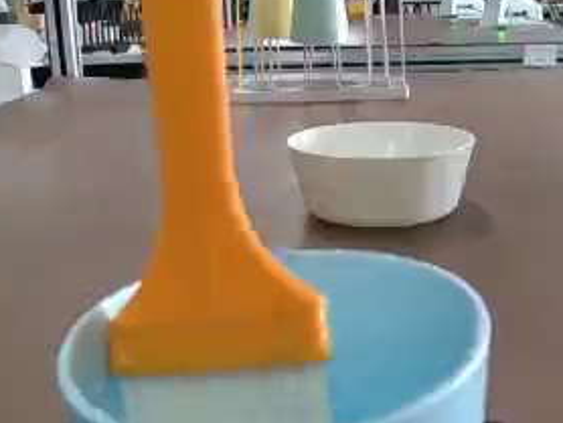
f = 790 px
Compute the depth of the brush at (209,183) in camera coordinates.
Approx. 4.7 inches.
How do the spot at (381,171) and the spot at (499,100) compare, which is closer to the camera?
The spot at (381,171).
